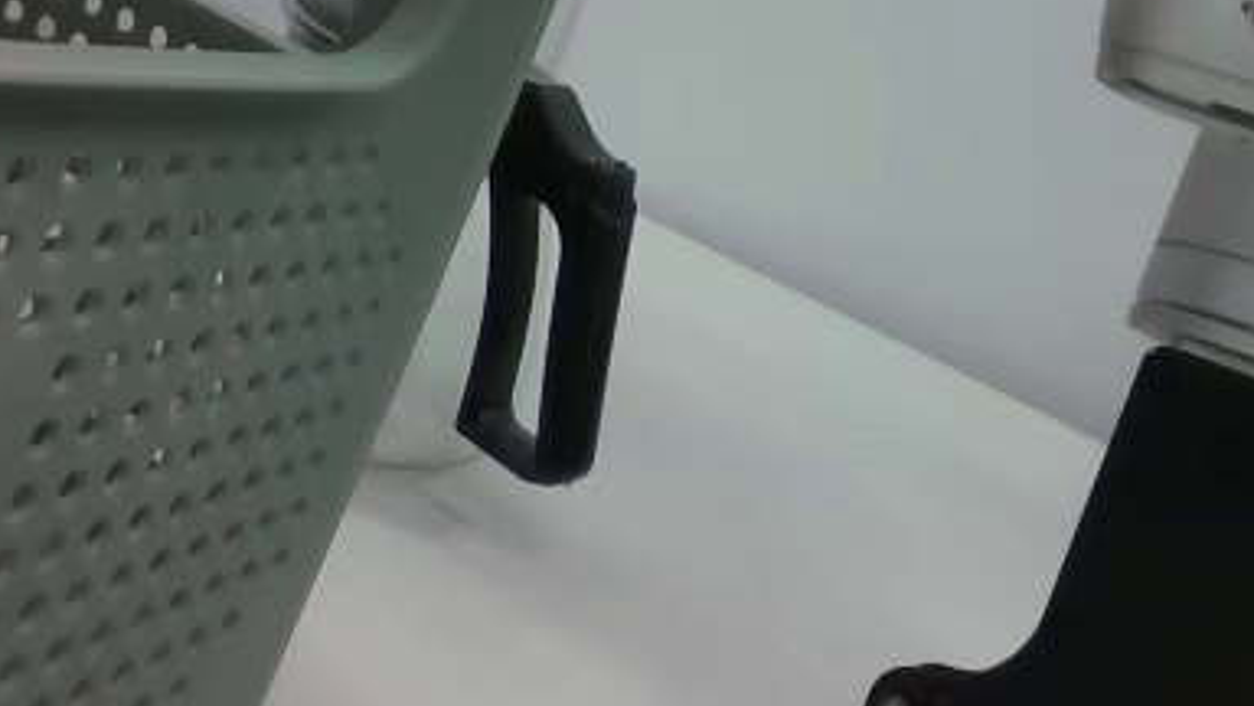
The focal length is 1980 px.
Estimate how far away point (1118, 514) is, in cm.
33.0
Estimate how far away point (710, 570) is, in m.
0.59
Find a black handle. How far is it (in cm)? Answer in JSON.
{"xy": [556, 165], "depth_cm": 53.4}
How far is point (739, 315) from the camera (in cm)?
86.7
